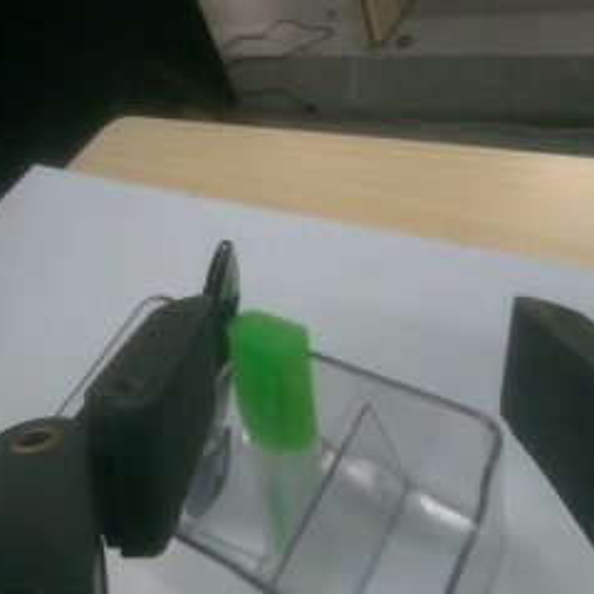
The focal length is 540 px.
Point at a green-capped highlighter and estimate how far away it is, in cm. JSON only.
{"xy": [266, 337], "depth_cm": 13.8}
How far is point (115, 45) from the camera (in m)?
1.176
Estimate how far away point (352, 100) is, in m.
1.595
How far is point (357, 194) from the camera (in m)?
0.369
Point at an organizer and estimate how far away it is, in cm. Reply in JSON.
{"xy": [402, 525], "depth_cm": 21.6}
